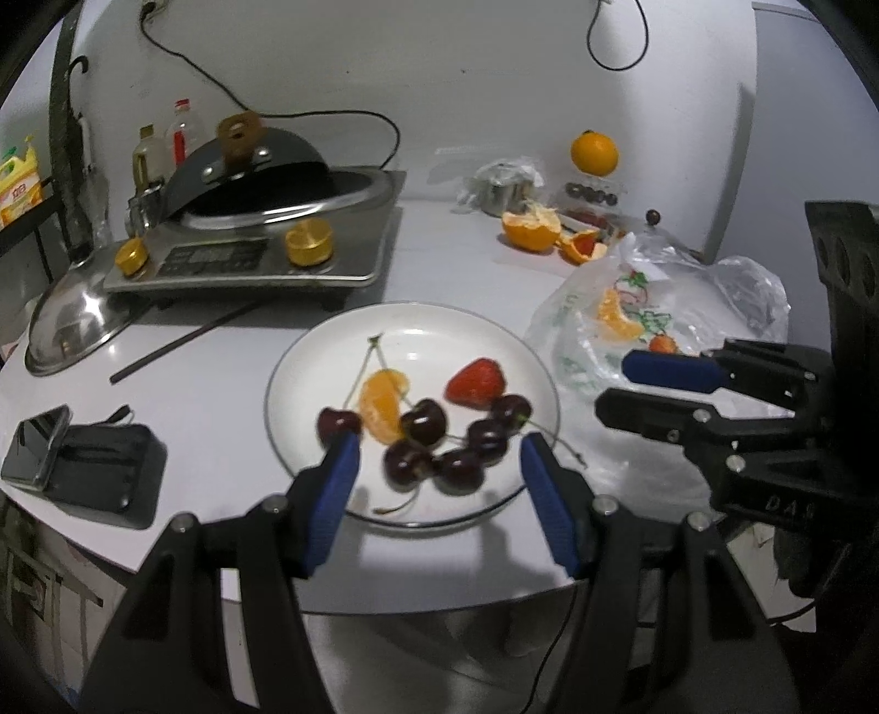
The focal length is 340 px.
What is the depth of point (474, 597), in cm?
13.8
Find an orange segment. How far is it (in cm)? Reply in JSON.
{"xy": [385, 404], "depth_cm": 20.1}
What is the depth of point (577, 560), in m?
0.06
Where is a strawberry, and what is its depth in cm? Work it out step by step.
Position in the image: (476, 382)
Edge pixels: (458, 406), (498, 363)
Span in pixels = √((498 - 458)² + (406 - 363)²) = 59 px
Real span ≈ 3.9 cm
Distance = focal length · real span / span in pixels = 340 · 3.9 / 59 = 22.5 cm
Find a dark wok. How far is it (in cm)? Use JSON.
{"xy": [274, 194], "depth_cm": 32.4}
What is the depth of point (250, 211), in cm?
28.9
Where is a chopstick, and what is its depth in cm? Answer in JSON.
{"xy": [182, 341], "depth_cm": 26.0}
